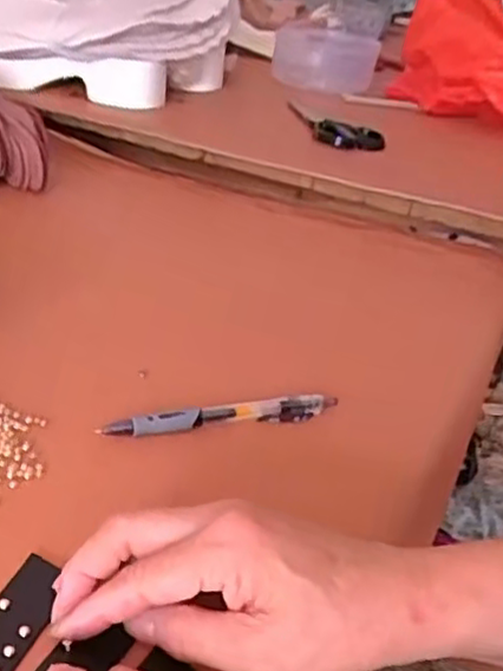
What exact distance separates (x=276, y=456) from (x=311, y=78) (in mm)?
678

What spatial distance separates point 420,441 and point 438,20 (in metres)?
0.541

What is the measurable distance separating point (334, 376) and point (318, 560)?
0.520 m

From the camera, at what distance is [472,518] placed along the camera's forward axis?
154.3 cm

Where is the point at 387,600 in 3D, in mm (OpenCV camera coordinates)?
(48, 93, 260)

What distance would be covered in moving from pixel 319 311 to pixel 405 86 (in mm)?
293

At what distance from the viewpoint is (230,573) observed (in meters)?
0.255

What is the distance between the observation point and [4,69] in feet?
2.794

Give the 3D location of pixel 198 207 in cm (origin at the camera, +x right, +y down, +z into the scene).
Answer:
(-5.3, -11.4, 76.9)

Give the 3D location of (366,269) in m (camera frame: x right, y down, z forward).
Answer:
(0.098, -0.050, 0.721)

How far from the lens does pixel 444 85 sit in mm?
877

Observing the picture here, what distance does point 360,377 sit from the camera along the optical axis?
77.2cm

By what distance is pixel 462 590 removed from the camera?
27.1 centimetres

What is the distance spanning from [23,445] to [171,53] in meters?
0.532

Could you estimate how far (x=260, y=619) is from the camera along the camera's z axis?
0.827ft

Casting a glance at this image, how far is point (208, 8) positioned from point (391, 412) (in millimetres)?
504

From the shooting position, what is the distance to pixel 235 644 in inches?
9.87

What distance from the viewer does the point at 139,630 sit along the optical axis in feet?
0.903
